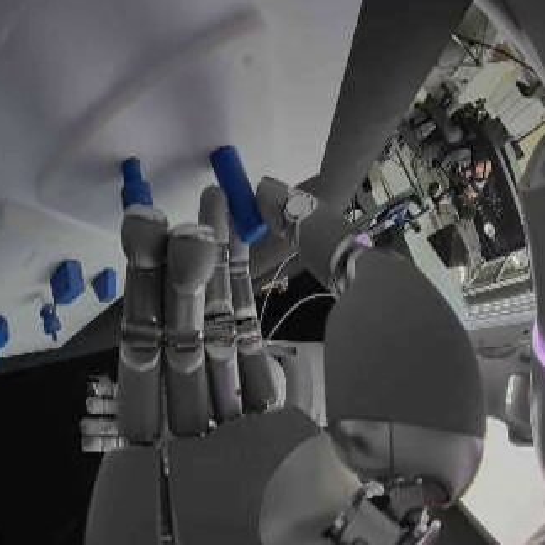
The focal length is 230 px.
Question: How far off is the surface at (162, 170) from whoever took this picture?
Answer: 11.0 cm

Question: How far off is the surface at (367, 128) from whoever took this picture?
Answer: 19.1 cm

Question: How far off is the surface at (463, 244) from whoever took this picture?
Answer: 232.5 cm

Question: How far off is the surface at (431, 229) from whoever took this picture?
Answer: 288.5 cm

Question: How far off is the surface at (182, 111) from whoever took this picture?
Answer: 8.5 cm

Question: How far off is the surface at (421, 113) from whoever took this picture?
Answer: 177.5 cm

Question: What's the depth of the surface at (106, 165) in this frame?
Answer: 8.4 cm

